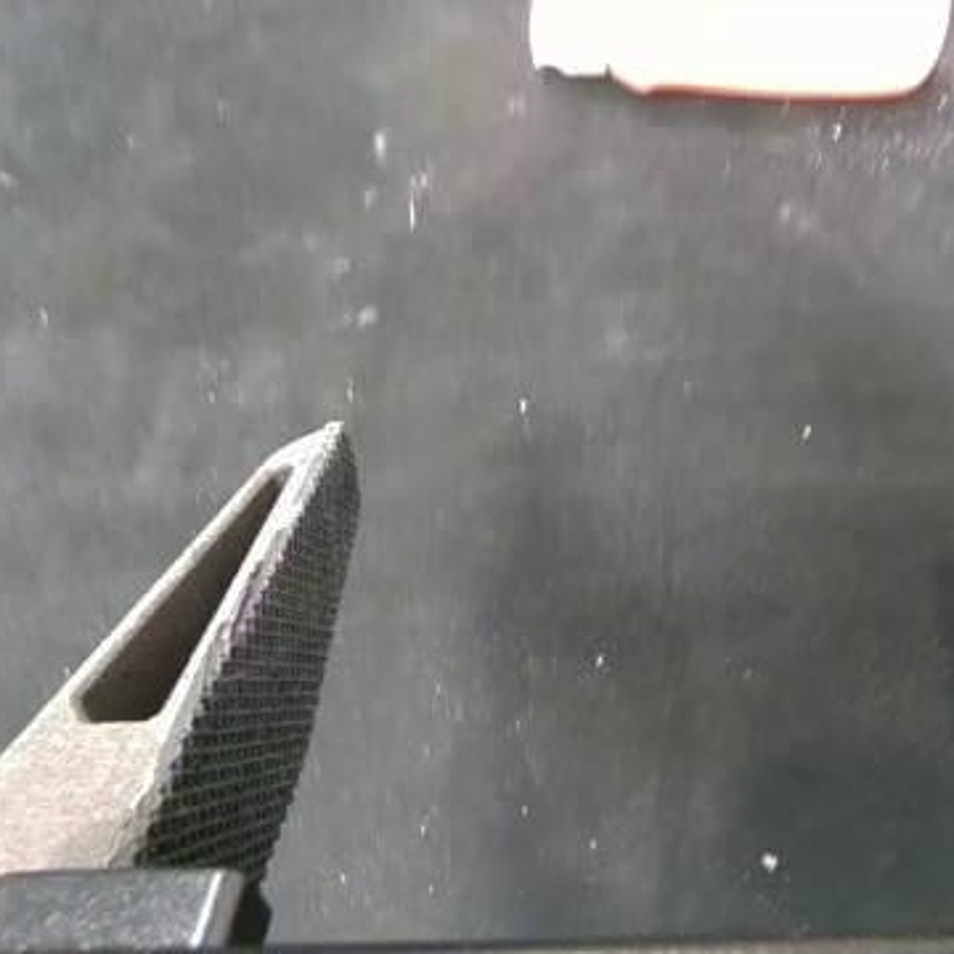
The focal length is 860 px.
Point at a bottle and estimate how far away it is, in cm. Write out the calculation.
Position in the image: (740, 43)
Edges: (531, 50), (939, 50)
Apparent span = 939 - 531 = 408 px
Actual span: about 11.7 cm
Distance = focal length * actual span / apparent span = 860 * 11.7 / 408 = 24.7 cm
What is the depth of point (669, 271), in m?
0.23
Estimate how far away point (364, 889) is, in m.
0.18
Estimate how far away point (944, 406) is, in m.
0.22
